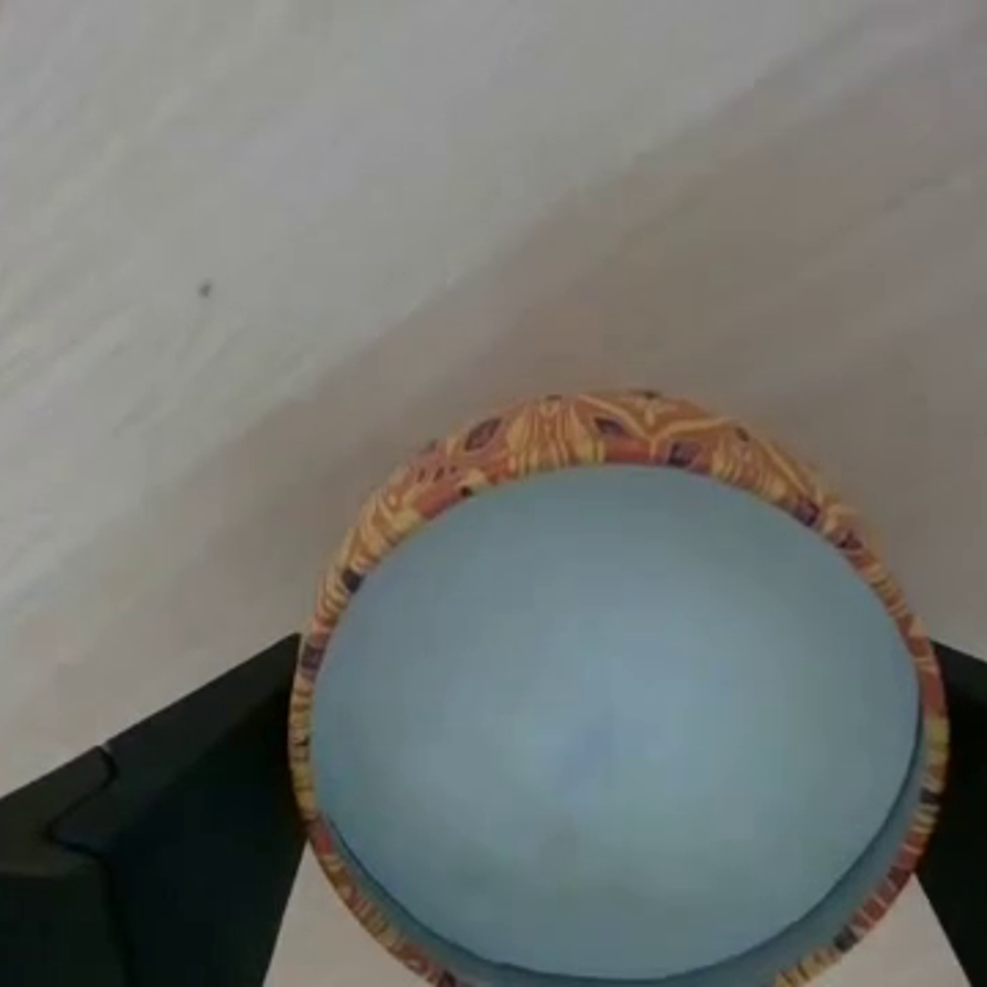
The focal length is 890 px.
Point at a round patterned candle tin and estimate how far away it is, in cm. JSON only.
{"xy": [615, 716], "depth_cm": 8.0}
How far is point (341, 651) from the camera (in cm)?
8.0
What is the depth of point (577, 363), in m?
0.106
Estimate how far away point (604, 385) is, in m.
0.107
